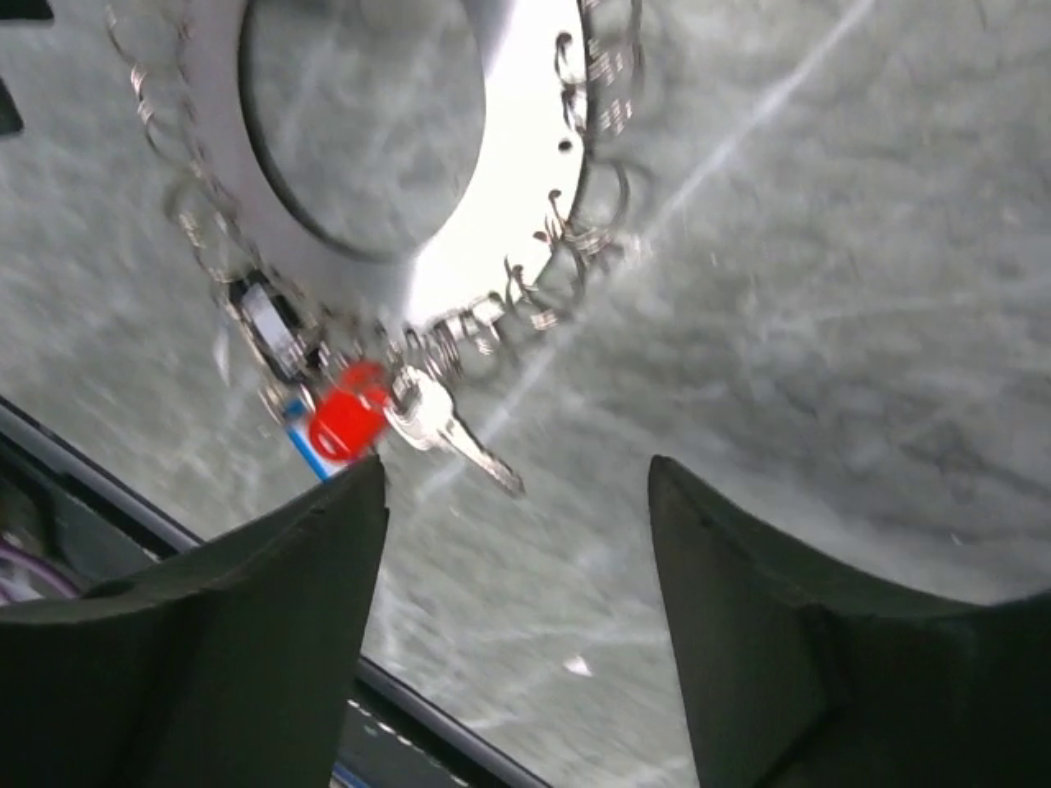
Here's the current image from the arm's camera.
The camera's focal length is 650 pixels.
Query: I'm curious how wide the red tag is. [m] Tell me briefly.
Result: 0.022 meters or so.
